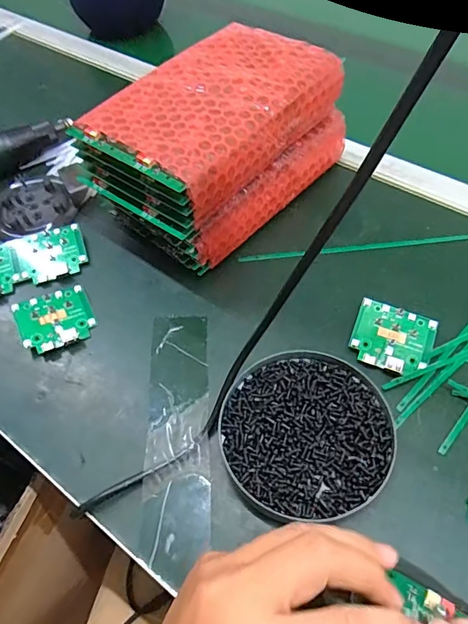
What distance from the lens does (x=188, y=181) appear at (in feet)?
1.041

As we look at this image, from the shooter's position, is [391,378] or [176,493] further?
[391,378]

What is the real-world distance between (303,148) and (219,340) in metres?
0.195

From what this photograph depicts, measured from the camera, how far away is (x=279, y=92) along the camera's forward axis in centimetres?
36.7

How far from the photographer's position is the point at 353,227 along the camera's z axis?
1.404 feet

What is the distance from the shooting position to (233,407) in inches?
12.30

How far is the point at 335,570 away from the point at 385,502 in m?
0.108

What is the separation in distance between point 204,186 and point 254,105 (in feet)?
0.281

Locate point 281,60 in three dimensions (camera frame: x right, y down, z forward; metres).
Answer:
(0.041, -0.216, 0.393)

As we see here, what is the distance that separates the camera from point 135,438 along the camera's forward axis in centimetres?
32.1

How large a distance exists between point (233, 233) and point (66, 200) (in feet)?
0.605

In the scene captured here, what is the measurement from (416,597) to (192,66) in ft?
1.342

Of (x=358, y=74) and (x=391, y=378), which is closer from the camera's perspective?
(x=391, y=378)

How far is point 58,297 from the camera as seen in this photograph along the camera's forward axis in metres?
0.390

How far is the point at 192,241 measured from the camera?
374 millimetres

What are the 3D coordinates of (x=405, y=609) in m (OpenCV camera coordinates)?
(0.085, 0.146, 0.225)

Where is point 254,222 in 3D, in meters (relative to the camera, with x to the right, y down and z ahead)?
(0.018, -0.079, 0.406)

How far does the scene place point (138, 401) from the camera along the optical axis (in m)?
0.338

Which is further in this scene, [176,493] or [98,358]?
[98,358]

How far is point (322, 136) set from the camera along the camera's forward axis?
0.429 meters

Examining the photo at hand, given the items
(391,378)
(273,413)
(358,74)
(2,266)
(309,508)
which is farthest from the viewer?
(358,74)

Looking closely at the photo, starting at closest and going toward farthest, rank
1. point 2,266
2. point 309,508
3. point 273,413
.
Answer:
point 309,508
point 273,413
point 2,266

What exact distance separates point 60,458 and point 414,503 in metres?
0.239
